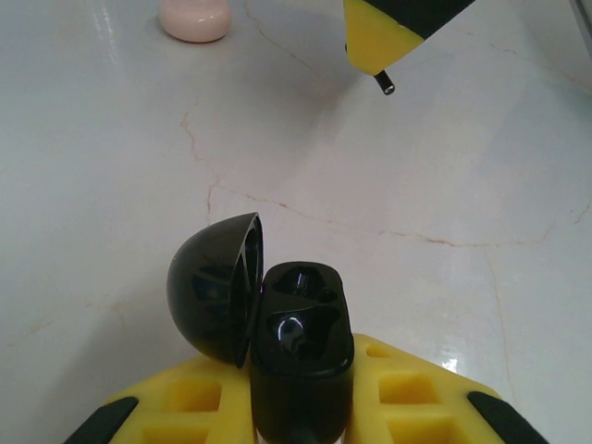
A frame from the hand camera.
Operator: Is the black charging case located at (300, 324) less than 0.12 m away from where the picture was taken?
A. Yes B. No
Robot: A.
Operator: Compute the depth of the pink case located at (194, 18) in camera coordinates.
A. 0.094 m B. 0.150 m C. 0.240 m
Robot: C.
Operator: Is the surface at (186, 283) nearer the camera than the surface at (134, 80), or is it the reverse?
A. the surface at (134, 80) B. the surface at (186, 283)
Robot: B.
